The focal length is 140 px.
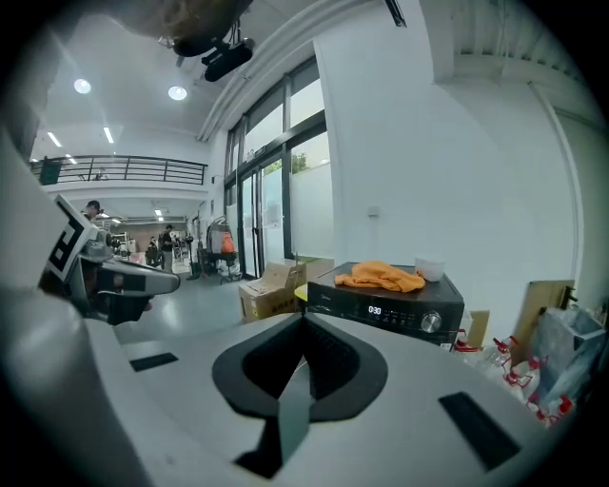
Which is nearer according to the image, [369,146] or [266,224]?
[369,146]

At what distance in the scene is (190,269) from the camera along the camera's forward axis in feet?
12.089

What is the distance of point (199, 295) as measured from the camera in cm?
229.6

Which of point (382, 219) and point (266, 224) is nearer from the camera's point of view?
point (382, 219)

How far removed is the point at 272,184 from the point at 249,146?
150.0 centimetres

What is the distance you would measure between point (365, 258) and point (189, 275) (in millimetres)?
4467

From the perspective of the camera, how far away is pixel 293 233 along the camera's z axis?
220.2 cm

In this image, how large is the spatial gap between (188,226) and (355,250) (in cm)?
492.1

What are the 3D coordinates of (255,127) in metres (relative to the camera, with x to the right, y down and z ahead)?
(-1.117, -2.707, 2.771)

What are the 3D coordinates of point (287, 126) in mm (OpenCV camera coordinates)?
(-259, -2003, 2065)

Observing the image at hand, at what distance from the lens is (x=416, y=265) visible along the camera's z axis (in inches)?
22.30

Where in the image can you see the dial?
(431, 321)

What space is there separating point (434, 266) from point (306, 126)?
2241mm

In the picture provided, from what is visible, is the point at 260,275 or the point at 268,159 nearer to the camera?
the point at 268,159

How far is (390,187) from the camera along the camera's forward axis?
39.47 inches

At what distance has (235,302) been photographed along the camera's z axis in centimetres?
208.6

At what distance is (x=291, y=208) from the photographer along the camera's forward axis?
2.181 meters

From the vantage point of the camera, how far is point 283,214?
2253 millimetres
